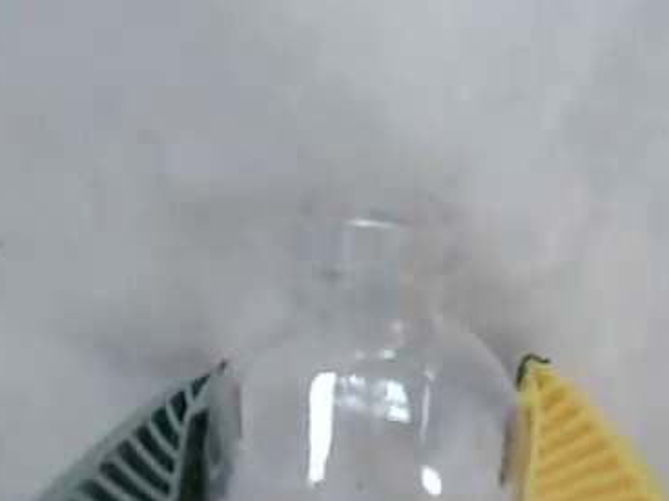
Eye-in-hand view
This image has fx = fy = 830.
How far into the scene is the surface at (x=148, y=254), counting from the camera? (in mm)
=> 119 mm
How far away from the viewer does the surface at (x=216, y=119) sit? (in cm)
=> 11 cm
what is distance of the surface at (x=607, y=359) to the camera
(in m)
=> 0.13 m
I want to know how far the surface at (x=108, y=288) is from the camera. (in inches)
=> 5 in
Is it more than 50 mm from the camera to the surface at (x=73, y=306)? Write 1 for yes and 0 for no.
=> 1
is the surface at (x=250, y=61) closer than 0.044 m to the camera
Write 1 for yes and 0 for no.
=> 0
